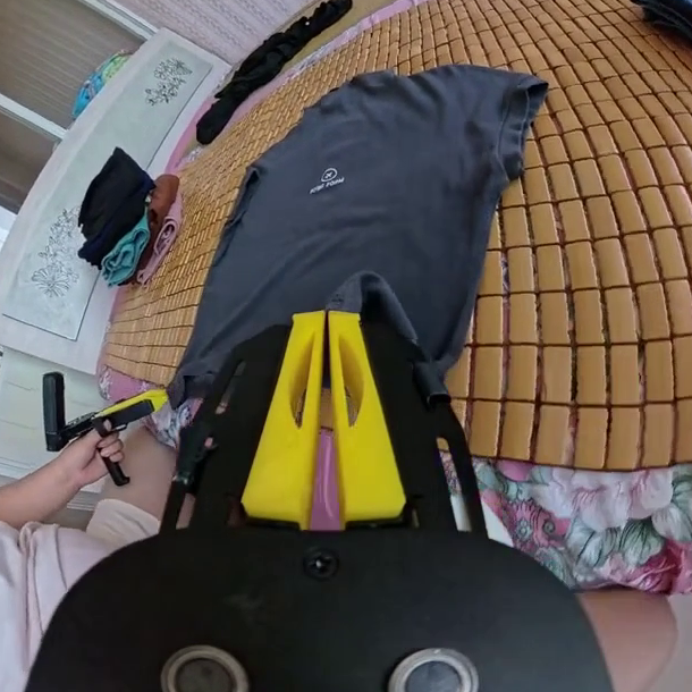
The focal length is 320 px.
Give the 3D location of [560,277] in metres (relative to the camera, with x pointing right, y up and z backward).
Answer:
(0.168, 0.049, -0.211)

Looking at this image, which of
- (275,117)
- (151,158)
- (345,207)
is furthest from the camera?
(151,158)

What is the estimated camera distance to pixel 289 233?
0.442 meters

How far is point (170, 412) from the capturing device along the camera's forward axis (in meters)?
0.529

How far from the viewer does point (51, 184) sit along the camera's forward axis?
859 mm

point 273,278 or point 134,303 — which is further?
point 134,303

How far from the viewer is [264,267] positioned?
0.451 metres

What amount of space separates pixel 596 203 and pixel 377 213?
230mm

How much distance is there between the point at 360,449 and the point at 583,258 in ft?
0.786

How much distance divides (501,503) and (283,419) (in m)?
0.203

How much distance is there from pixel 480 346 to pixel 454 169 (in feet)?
0.626

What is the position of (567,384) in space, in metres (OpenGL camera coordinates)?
(0.156, -0.030, -0.193)

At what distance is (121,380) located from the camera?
0.783m

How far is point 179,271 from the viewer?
2.268 ft

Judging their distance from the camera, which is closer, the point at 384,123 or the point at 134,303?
the point at 384,123

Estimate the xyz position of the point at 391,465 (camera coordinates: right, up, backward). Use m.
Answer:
(0.010, -0.027, -0.069)

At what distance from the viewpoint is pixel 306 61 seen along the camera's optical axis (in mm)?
686

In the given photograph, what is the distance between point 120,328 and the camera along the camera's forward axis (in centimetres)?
93.1

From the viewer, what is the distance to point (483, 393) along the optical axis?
9.00 inches

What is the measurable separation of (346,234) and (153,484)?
0.536 m

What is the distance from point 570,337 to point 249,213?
542mm

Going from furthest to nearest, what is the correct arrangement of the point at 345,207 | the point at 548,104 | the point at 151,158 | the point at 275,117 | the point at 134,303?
1. the point at 151,158
2. the point at 134,303
3. the point at 275,117
4. the point at 345,207
5. the point at 548,104

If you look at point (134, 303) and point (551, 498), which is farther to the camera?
point (134, 303)
